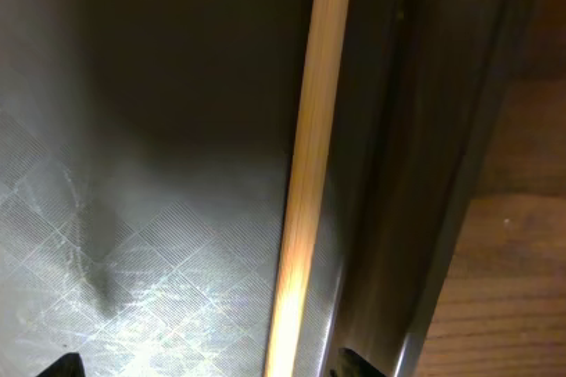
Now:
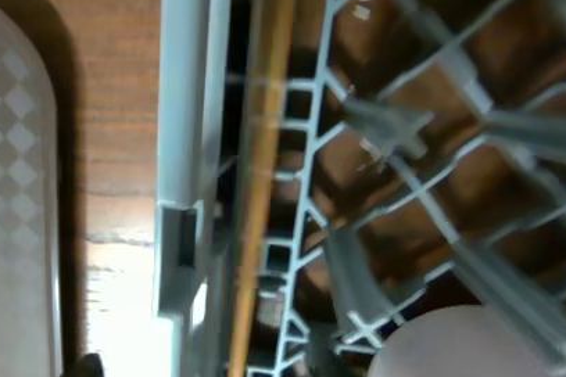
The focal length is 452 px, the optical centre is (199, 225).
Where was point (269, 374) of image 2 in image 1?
out of view
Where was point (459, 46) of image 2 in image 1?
out of view
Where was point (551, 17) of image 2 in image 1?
out of view
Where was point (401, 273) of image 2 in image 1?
out of view
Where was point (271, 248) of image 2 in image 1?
out of view
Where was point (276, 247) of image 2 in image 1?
out of view
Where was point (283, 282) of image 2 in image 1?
out of view
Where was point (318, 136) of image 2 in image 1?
out of view
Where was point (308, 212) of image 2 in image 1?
out of view
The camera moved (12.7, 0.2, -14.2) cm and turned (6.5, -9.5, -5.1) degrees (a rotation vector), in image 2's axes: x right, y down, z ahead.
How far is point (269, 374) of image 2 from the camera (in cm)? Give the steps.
In image 1: out of view, so can't triangulate
Estimated depth ≈ 22.3 cm
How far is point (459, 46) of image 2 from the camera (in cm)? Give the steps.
In image 1: out of view, so can't triangulate
Estimated depth ≈ 16.7 cm
